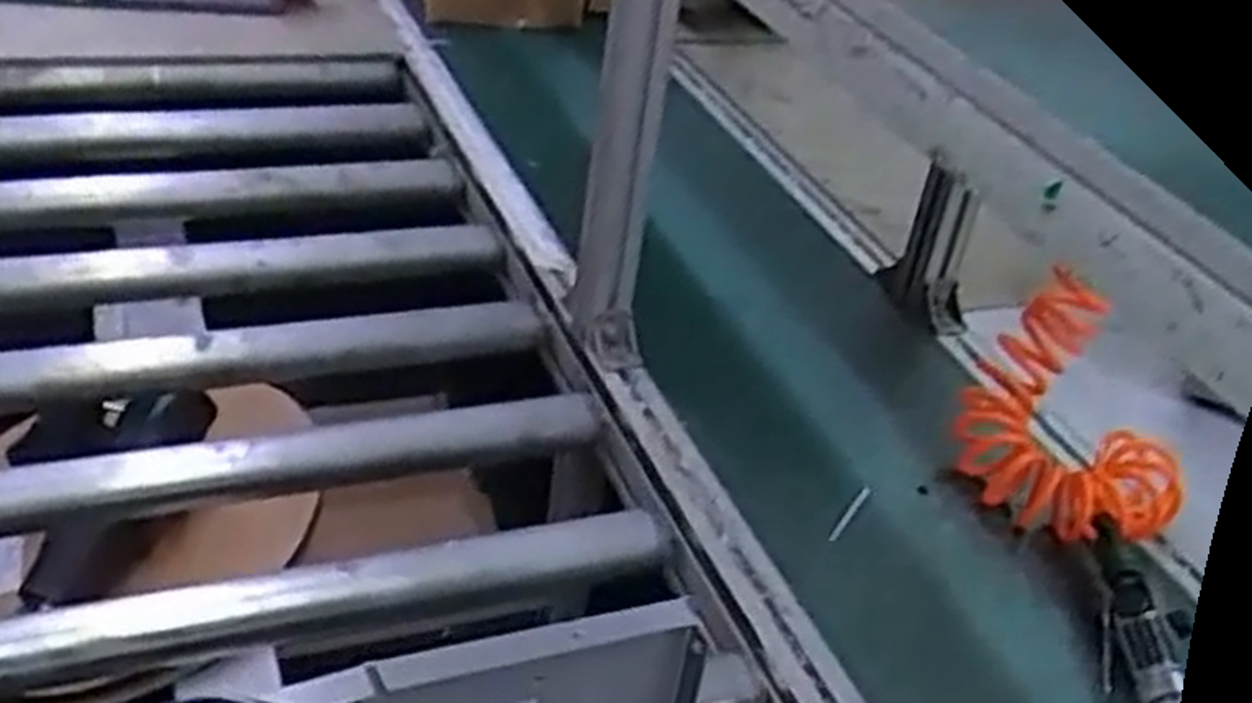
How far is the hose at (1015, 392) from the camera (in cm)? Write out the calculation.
Edges: (1064, 267), (1064, 542)
Actual size ~ 21.2 cm
Apparent size = 542 - 267 = 275 px
Focal length ~ 1260 px
Depth = focal length * actual size / apparent size = 1260 * 21.2 / 275 = 97.1 cm
